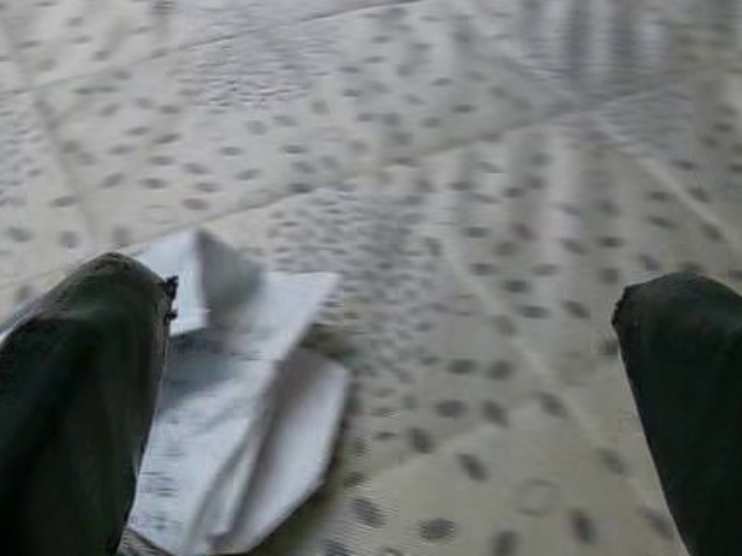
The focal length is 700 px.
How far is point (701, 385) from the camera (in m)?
0.08
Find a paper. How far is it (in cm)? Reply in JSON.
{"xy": [225, 392], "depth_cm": 16.9}
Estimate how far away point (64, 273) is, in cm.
21.9
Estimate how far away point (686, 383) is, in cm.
8.3
